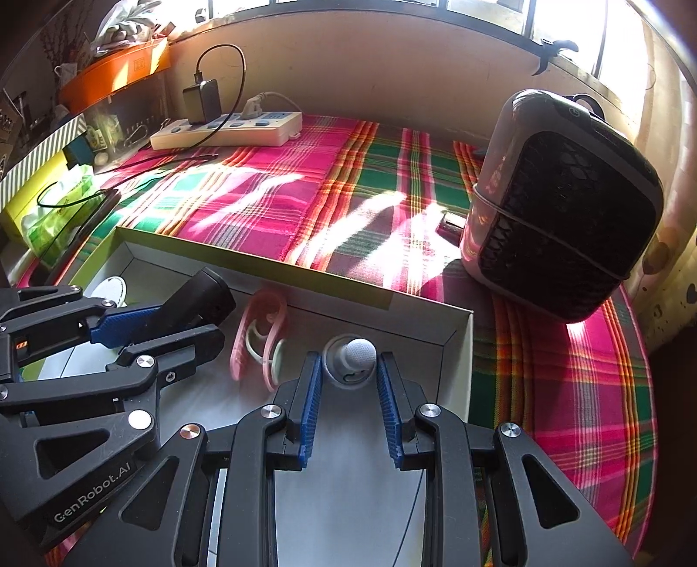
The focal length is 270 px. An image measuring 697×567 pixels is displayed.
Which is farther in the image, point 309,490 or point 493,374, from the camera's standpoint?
point 493,374

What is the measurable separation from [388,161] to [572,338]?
0.247 meters

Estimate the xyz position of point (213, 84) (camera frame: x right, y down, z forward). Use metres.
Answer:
(-0.190, -0.296, 0.260)

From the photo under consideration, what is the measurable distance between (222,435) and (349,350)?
5.5 cm

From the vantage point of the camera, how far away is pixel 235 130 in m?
0.268

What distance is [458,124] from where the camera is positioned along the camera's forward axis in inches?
13.32

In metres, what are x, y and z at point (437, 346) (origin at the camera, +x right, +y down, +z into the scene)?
(0.048, 0.029, 0.135)

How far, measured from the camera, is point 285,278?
0.127 meters

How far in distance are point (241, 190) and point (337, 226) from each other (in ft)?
0.336

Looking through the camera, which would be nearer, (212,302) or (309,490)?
(309,490)

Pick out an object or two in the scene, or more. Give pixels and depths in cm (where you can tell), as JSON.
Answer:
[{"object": "black charger", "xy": [202, 102], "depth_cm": 26.2}, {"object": "white round disc", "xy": [111, 290]}]

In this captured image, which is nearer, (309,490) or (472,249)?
(309,490)

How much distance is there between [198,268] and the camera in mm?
145

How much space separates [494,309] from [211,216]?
0.730 feet

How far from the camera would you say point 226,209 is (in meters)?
0.201

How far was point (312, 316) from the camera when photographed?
143 millimetres

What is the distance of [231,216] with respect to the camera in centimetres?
19.5

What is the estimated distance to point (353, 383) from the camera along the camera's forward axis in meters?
0.117
